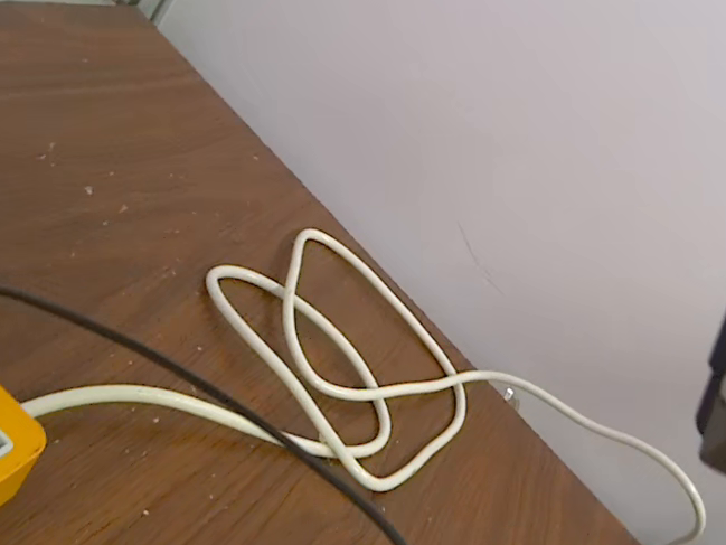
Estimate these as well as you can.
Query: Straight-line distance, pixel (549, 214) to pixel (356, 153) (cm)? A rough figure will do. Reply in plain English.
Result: approx 17 centimeters
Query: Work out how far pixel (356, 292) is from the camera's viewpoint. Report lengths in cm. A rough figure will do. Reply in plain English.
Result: It's about 59 centimeters away.
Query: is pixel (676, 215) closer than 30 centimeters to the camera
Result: nope
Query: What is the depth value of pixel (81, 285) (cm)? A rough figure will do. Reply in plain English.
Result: The camera is 42 centimeters from pixel (81, 285).
